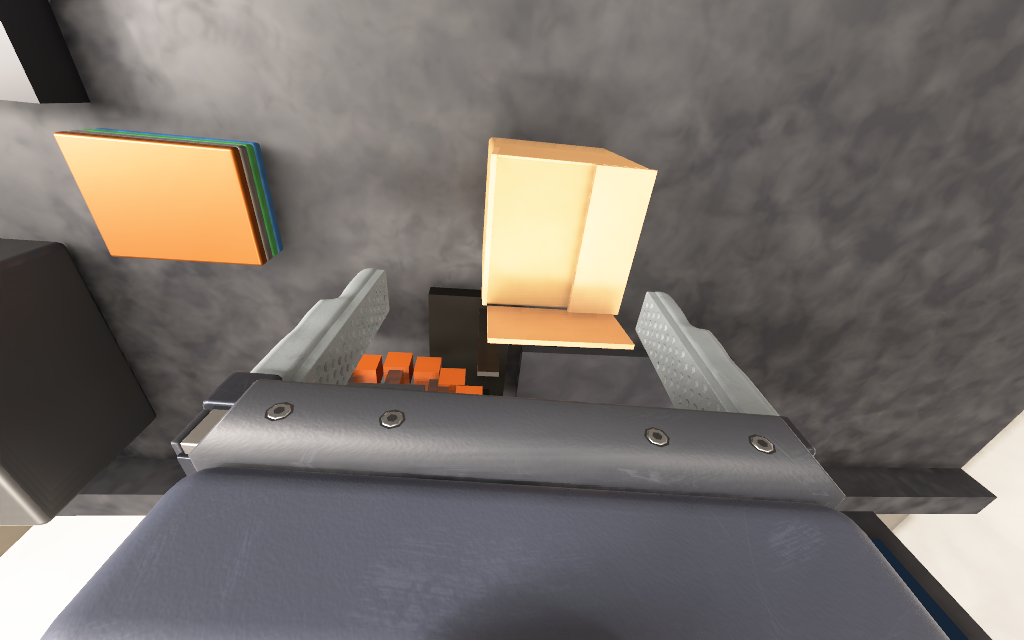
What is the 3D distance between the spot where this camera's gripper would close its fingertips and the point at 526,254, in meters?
0.144

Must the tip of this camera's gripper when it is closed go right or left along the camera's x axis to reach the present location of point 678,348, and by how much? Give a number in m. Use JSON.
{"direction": "right", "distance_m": 0.056}

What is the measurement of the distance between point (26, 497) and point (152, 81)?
1.395 feet

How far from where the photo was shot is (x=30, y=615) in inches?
38.65

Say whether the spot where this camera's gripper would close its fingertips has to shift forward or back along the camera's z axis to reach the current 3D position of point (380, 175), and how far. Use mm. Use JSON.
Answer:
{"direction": "forward", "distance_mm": 220}

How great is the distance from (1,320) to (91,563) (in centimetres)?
128.4

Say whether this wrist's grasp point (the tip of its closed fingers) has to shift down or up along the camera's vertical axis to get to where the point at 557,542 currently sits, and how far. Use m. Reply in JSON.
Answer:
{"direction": "down", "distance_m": 0.040}

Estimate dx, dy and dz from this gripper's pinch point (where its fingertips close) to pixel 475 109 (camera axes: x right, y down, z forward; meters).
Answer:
(-0.037, -0.194, 0.195)

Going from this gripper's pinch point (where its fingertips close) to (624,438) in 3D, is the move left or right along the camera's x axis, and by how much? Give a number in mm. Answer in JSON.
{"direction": "right", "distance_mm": 20}

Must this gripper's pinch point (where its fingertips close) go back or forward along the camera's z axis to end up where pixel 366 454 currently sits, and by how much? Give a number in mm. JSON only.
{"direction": "back", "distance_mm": 101}

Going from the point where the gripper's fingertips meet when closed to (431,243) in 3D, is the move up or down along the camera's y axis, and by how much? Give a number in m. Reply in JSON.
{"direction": "up", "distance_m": 0.078}

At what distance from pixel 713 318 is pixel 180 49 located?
0.629 metres

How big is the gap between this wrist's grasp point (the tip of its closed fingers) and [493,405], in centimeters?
9.2

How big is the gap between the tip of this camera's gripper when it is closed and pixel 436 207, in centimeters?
27.8

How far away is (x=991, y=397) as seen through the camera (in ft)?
2.021

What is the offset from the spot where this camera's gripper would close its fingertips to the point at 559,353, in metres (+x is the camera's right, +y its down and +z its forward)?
(0.062, 0.053, 0.333)

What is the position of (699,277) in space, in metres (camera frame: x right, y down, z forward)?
(0.235, -0.053, 0.467)

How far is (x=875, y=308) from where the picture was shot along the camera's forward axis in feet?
1.669

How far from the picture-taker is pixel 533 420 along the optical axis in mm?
73

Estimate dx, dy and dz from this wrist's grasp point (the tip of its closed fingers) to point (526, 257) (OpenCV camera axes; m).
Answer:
(0.010, -0.042, 0.138)
